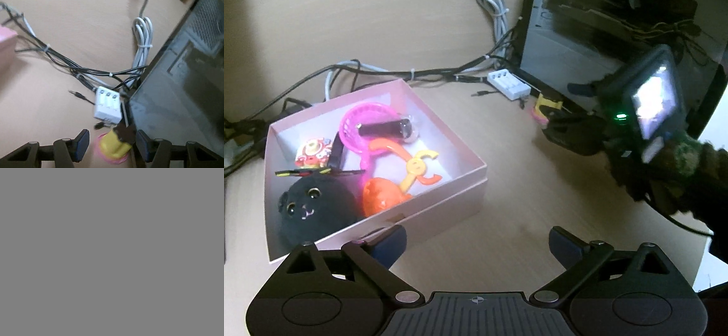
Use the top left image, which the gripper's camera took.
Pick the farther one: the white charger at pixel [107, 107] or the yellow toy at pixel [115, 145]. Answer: The white charger
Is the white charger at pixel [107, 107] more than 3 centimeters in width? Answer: Yes
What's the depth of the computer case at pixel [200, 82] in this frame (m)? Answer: ~0.225 meters
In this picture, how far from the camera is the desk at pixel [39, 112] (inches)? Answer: ~7.9 inches
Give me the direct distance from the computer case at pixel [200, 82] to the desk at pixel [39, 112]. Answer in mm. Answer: ~261 millimeters
